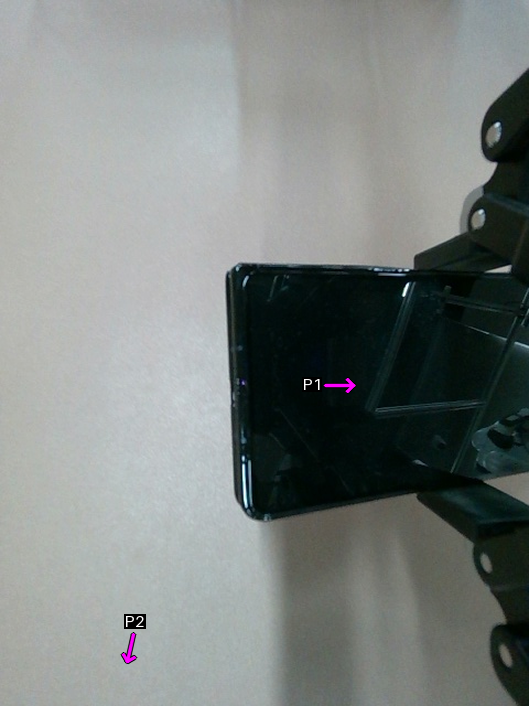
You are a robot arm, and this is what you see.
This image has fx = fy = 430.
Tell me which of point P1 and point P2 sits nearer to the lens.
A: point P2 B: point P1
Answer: B
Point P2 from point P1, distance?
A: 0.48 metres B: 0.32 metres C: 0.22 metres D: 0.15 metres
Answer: D
